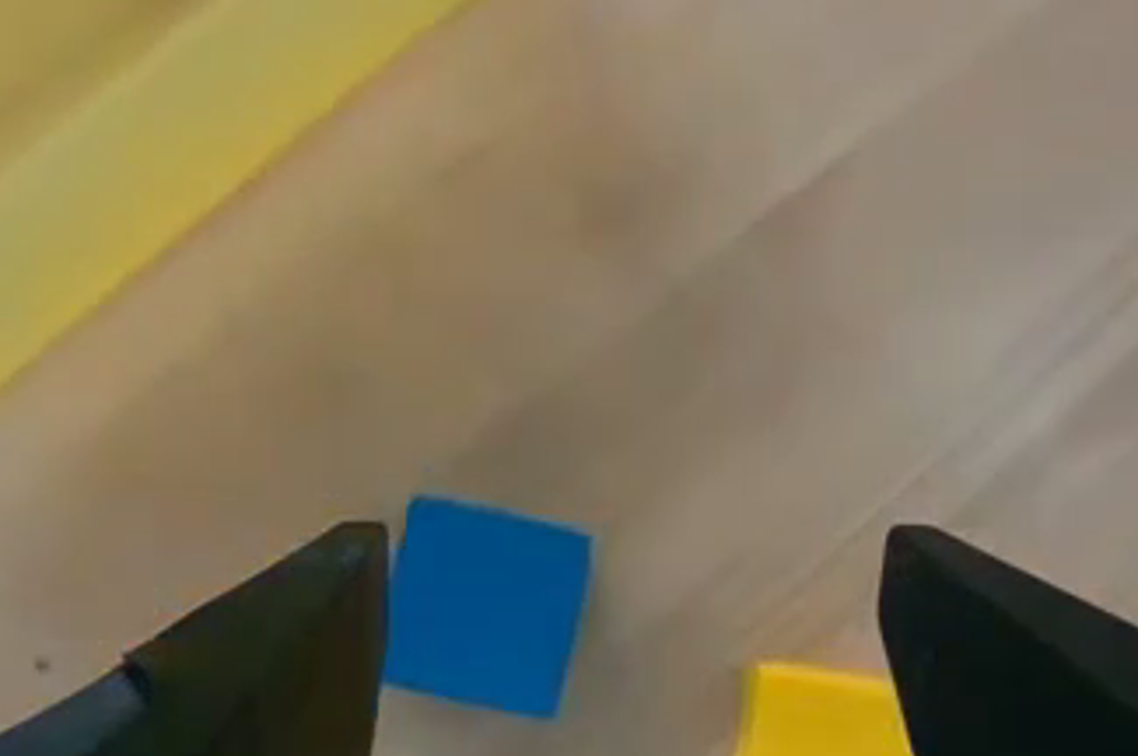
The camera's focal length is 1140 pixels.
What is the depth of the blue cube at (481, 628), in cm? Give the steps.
Physical size ≈ 3.2 cm
Edge pixels: (467, 706), (504, 510)
Apparent size = sqrt((504 - 467)^2 + (706 - 510)^2) = 199 px
Distance from the camera = focal length * physical size / apparent size = 1140 * 3.2 / 199 = 18.3 cm
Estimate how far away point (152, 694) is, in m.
0.069
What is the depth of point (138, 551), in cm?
20.3
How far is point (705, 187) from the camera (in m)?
0.213
